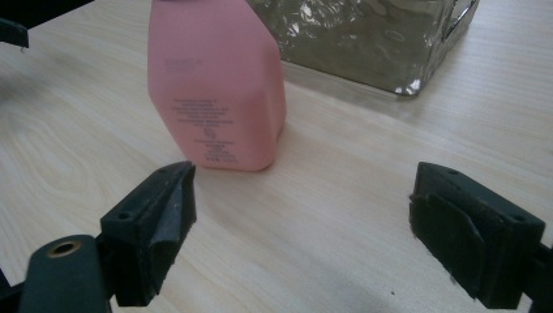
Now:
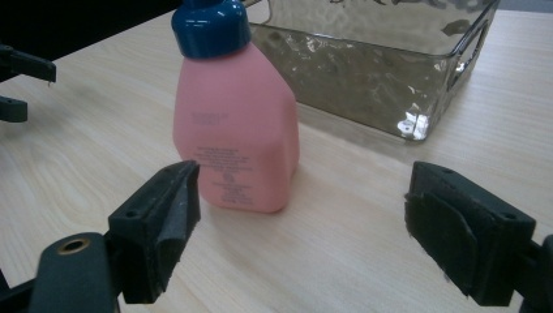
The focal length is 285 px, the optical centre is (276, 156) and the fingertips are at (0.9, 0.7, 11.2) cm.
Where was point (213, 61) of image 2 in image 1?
[183, 0]
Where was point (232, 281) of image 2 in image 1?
[217, 238]
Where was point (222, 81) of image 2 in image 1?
[195, 23]
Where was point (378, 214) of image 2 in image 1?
[368, 170]
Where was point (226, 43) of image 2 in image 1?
out of view
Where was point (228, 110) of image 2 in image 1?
[204, 55]
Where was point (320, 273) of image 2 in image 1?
[306, 228]
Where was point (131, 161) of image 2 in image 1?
[114, 126]
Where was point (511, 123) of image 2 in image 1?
[508, 75]
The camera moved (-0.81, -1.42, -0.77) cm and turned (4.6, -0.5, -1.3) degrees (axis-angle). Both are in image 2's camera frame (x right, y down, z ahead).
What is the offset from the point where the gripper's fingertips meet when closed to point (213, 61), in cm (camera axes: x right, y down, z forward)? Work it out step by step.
Match in image 1: (183, 0)
Lens distortion: small
Corrected for the turn = (183, 0) rotated by (-4.6, 0.5, 1.3) degrees = (192, 27)
Shift in y = 27 − 61 = -34 px
Pixels from centre = 27 − 156 = -129 px
Depth = (focal length × move down − pixels from centre × move ahead) ÷ shift = (285 × (-1.42) − (-129) × (-0.77)) ÷ (-34) = (-404.7 − 99.33) ÷ (-34) = -504.03 ÷ (-34) = 14.8 cm
Right of the camera = (x − centre x) × depth ÷ focal length = (213 − 276) × 14.8 ÷ 285 = -3.3 cm
Down from the camera = (y − centre y) × depth ÷ focal length = (61 − 156) × 14.8 ÷ 285 = -4.9 cm
Offset = (right, down, depth) − fingertips = (-3.3, -4.9, 14.8) − (0.9, 0.7, 11.2) = (-4.2, -5.6, 3.6) cm
Would closing now pinch that exact spot? no
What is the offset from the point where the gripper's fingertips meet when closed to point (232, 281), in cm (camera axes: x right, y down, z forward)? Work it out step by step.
Match in image 1: (217, 238)
Lens distortion: small
Corrected for the turn = (217, 238) rotated by (-4.6, 0.5, 1.3) degrees = (216, 262)
Shift in y = 262 − 281 = -19 px
Pixels from centre = 262 − 156 = 106 px
Depth = (focal length × move down − pixels from centre × move ahead) ÷ shift = (285 × (-1.42) − 106 × (-0.77)) ÷ (-19) = (-404.7 − (-81.62)) ÷ (-19) = -323.08 ÷ (-19) = 17.0 cm
Right of the camera = (x − centre x) × depth ÷ focal length = (232 − 276) × 17.0 ÷ 285 = -2.6 cm
Down from the camera = (y − centre y) × depth ÷ focal length = (281 − 156) × 17.0 ÷ 285 = 7.5 cm
Offset = (right, down, depth) − fingertips = (-2.6, 7.5, 17.0) − (0.9, 0.7, 11.2) = (-3.5, 6.8, 5.8) cm
Would closing now pinch that exact spot? no
